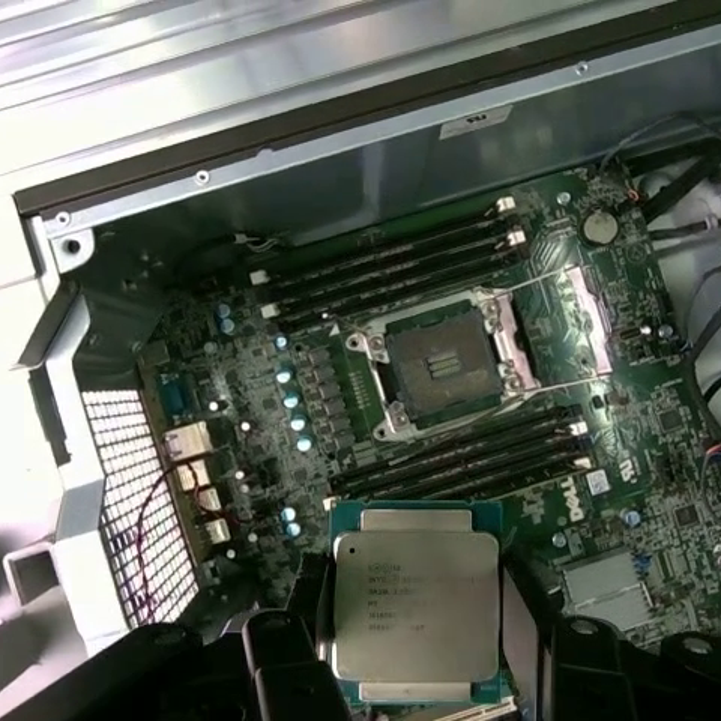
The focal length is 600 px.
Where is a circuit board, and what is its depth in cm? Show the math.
Pixel: (299, 352)
Endpoints: (225, 513), (683, 394)
Apparent span = √((683 − 225)² + (513 − 394)²) = 473 px
Actual span ≈ 28.1 cm
Depth = focal length × actual span / apparent span = 600 × 28.1 / 473 = 35.6 cm
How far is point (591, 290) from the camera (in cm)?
35.5
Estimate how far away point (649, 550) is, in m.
0.36
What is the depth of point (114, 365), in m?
0.28
